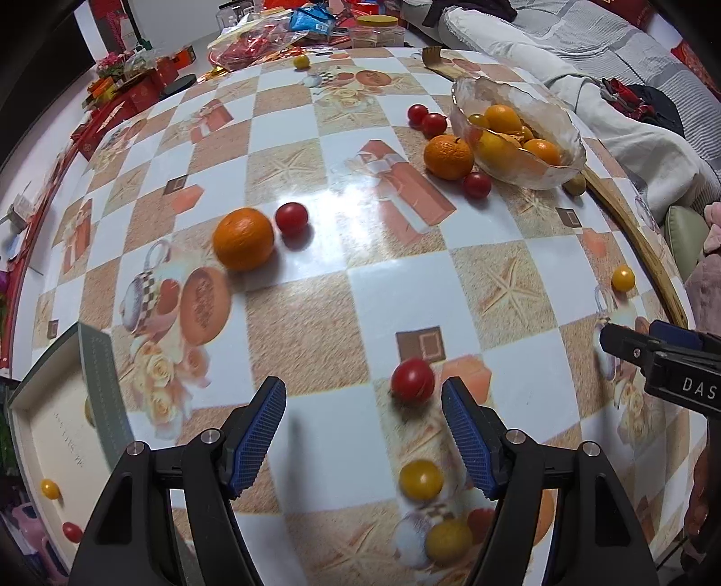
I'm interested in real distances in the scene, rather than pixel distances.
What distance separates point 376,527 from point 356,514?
14mm

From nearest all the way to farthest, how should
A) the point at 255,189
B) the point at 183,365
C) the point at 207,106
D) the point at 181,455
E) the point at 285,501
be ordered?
the point at 181,455 → the point at 285,501 → the point at 183,365 → the point at 255,189 → the point at 207,106

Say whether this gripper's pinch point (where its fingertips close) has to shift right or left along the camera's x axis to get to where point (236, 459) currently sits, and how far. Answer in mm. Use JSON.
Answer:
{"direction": "left", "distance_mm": 37}

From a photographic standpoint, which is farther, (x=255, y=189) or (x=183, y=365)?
(x=255, y=189)

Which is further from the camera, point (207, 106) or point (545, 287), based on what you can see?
point (207, 106)

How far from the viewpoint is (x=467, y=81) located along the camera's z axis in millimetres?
168

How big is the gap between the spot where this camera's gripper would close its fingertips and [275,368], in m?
0.05

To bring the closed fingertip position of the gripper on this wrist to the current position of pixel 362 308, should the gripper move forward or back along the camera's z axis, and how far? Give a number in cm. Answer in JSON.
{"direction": "forward", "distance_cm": 2.4}

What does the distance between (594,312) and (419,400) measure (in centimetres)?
15.1

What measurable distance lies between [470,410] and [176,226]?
227mm

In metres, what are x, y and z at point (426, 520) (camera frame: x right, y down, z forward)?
(0.034, 0.115, 0.116)

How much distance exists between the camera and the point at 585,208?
0.18 metres

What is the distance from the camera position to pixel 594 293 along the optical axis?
15.7 centimetres

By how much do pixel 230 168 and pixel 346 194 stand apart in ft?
0.36

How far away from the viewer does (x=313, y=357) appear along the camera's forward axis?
146mm

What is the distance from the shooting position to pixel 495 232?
0.560 ft

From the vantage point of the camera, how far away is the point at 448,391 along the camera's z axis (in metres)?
0.11

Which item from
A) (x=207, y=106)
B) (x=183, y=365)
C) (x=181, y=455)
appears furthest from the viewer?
(x=207, y=106)

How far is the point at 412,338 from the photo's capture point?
149 mm

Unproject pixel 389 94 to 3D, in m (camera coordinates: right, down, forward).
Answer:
(0.027, -0.223, 0.228)

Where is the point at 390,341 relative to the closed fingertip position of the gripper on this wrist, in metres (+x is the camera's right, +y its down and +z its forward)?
(0.015, -0.016, 0.018)

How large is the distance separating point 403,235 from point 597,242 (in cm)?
17.9

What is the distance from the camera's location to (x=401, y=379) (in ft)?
0.41

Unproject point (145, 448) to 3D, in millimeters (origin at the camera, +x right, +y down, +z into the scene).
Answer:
(-71, 46, 61)

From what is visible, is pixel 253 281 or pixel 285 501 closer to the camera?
pixel 285 501

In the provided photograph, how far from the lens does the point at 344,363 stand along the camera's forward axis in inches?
5.69

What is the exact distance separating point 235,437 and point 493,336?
13.9 cm
